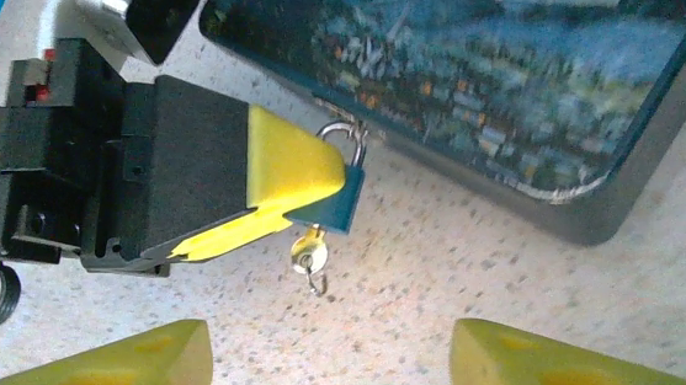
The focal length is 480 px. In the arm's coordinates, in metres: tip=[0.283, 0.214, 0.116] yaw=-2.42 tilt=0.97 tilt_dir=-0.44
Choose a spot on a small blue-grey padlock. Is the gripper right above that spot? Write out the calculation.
Small blue-grey padlock: pixel (330, 214)
Going straight down, the gripper lands at: (404, 348)
Gap right in the picture ≈ -0.036 m
Gap up in the picture ≈ 0.047 m
Picture right, in the arm's axes = (cos(yaw), sin(yaw)) = (cos(-2.42), sin(-2.42)) = (-0.751, -0.661)
Picture up, in the arm's axes = (-sin(yaw), cos(yaw)) = (0.661, -0.751)
Move = gap right * picture right + gap up * picture up = -0.036 * (-0.751, -0.661) + 0.047 * (0.661, -0.751) = (0.058, -0.012) m
Target = tip + move = (0.283, 0.214) + (0.058, -0.012) = (0.341, 0.202) m
Length of the move = sqrt(0.058^2 + (-0.012)^2) = 0.059 m
Lined up (within 0.02 m)? 0.059 >= 0.02, so no
